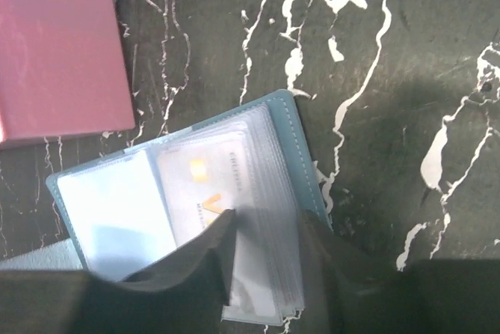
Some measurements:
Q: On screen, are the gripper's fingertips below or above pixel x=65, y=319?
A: above
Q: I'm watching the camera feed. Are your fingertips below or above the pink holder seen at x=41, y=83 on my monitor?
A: below
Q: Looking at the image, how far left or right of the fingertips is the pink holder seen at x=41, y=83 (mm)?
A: 96 millimetres left
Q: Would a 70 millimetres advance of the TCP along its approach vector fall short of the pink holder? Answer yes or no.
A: no
